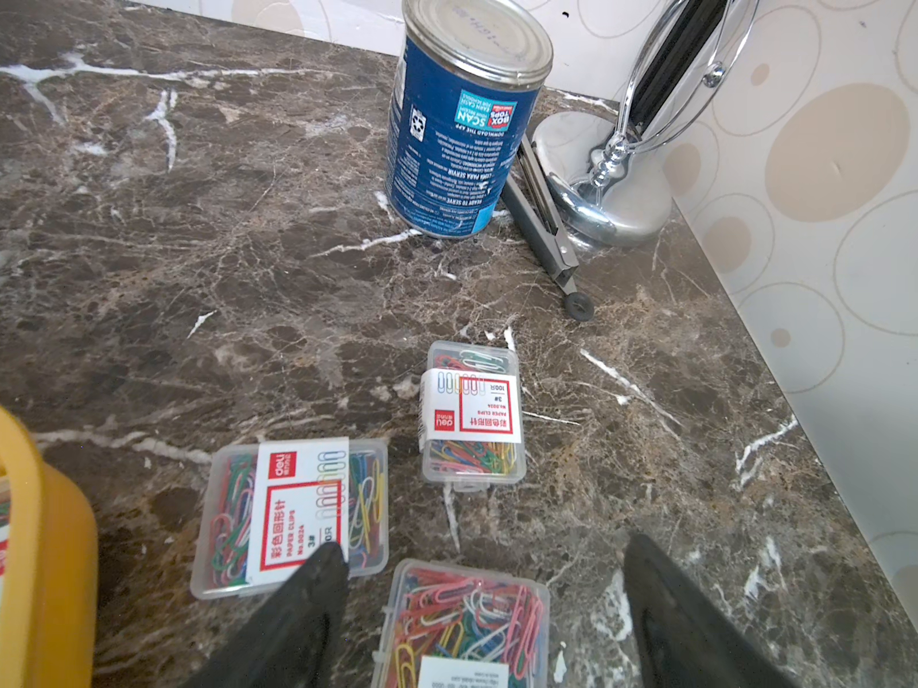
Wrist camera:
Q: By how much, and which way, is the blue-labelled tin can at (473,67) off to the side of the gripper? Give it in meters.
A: left by 0.008
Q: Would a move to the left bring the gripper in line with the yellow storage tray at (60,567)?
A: yes
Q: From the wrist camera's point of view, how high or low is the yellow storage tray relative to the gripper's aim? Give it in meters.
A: down by 0.018
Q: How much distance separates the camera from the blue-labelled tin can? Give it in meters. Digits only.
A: 0.189
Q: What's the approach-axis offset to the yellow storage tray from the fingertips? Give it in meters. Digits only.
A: 0.010
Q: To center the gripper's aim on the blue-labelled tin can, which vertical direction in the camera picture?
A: up
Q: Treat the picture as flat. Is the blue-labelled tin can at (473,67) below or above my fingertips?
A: above
